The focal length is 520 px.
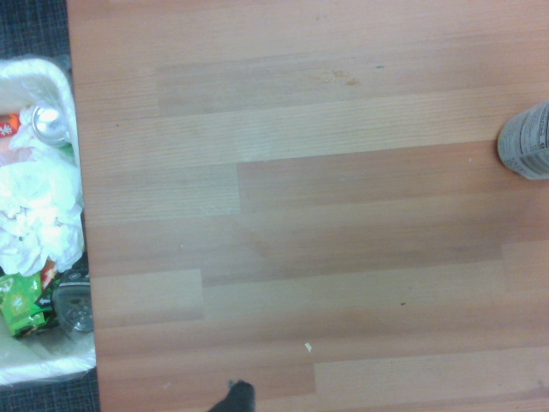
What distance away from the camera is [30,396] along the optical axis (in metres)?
1.13

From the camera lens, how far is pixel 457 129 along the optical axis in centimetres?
43.1

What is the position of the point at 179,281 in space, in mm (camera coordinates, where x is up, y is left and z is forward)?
(-67, 79, 431)

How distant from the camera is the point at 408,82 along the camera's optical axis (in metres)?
0.43

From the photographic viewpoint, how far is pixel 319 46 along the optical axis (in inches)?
17.02

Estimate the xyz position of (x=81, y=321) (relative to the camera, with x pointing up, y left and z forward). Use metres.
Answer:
(-0.190, 0.306, 0.826)

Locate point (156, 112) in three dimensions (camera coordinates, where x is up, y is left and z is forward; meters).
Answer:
(0.073, 0.099, 0.433)

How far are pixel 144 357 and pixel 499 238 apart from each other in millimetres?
306

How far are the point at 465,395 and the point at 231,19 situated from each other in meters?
0.36

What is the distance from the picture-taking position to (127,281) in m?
0.43

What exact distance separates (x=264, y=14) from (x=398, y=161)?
6.49 inches

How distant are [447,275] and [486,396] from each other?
102 millimetres

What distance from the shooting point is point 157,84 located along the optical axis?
43.4cm

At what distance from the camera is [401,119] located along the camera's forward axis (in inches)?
16.96

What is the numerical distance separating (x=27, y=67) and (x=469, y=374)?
644 millimetres

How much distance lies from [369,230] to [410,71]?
0.14m

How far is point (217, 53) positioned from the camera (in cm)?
43.3

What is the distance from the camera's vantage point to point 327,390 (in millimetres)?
428
